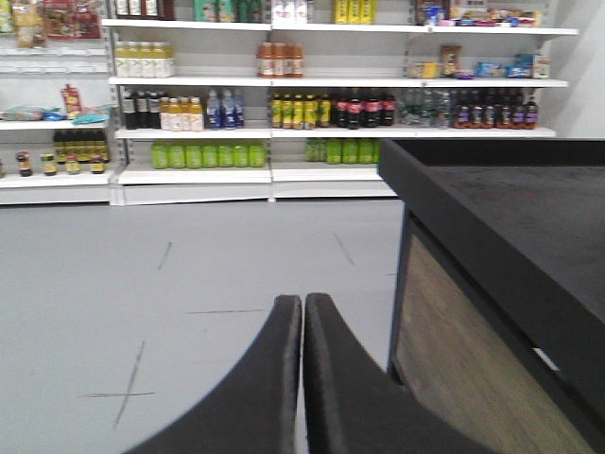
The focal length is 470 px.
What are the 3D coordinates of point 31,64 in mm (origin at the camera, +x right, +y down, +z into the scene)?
(-1556, -859, 2726)

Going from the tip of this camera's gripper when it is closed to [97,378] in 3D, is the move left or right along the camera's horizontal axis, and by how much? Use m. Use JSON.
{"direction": "left", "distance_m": 0.609}

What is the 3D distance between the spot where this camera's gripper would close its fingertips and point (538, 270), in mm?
564

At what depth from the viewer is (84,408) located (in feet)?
4.288

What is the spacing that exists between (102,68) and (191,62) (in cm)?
52.1

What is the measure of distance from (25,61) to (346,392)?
10.533 ft

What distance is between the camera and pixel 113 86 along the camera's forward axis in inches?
110.08

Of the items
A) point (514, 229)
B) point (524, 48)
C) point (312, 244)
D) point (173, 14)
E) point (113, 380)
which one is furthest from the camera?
point (524, 48)

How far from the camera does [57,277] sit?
6.436 ft

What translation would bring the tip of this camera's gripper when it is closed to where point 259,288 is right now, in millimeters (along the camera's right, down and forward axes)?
(-169, 277, 1788)

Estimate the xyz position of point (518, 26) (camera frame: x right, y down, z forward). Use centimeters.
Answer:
(125.6, -108.1, 271.5)

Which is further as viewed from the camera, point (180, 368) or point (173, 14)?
point (173, 14)

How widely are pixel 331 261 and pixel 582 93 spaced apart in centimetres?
197.2

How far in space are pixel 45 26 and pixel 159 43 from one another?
66.3cm

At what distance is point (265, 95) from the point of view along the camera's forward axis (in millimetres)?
2952

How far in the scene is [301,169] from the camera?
9.647ft

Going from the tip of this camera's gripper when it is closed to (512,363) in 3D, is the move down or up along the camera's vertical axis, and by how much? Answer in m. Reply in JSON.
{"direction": "down", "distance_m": 0.218}

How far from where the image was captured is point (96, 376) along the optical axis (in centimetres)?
142.3

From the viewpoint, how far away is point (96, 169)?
2.754 metres

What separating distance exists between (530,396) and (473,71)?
2.728 m

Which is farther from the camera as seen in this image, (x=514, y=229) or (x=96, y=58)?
(x=96, y=58)

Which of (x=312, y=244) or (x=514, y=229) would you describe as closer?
(x=514, y=229)

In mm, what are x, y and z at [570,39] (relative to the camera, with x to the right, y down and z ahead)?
(1682, -1086, 2933)

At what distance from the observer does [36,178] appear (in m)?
2.690

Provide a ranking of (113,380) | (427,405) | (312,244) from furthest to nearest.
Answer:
(312,244)
(113,380)
(427,405)

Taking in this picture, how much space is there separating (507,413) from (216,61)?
2.548m

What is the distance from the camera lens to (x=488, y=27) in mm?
2690
